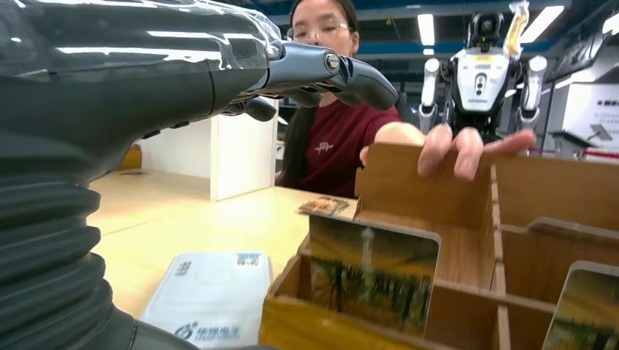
(1) Please determine how far apart the spot at (599,170) and the spot at (563,167) are. In mm, please. Format: JSON
Solution: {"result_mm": 17}
(2) distance from camera to the spot at (602,213) in mm? Format: JSON
Solution: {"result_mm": 185}
(3) From the camera, how far is the spot at (414,214) in mm? Format: JSON
Solution: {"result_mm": 231}
(4) Checking: how far is the spot at (439,67) from my camera right now in mm? Format: JSON
Solution: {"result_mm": 1770}
(5) how far the spot at (412,156) from the spot at (414,214)
In mm, please. Format: JSON
Solution: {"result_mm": 43}
(6) How far does the camera sit from the spot at (412,156) in mm? Format: JSON
Solution: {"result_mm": 223}
(7) Give the depth of the spot at (571,179) relative to the camera. In mm, please. Format: JSON
Solution: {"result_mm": 188}
